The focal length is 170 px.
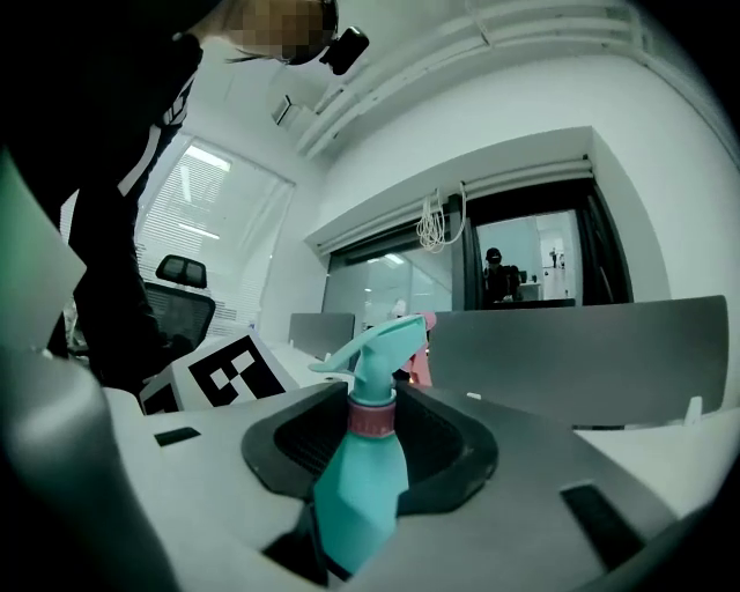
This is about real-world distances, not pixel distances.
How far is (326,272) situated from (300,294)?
373 millimetres

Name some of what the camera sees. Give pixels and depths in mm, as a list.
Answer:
- pink collar (372, 420): 88 mm

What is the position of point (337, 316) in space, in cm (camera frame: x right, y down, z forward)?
(-16.1, 8.4, 79.5)

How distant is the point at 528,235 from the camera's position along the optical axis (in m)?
0.810

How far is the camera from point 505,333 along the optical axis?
320 mm

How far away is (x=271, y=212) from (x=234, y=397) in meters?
1.804

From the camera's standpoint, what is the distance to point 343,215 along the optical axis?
47.47 inches

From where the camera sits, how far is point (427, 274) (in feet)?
4.038

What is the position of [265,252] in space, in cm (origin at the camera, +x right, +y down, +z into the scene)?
(-94.2, -40.2, 138.9)

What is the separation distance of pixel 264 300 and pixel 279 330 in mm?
298

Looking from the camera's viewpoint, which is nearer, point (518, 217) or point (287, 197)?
point (518, 217)

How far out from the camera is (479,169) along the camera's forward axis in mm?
663

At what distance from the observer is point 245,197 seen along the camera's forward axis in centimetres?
123.5

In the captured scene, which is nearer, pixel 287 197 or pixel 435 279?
pixel 435 279

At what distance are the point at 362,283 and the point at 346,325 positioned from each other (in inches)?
38.02

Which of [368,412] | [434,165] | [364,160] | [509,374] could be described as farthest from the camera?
[364,160]

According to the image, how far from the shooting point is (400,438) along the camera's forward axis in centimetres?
8.7

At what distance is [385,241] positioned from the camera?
1.511 meters
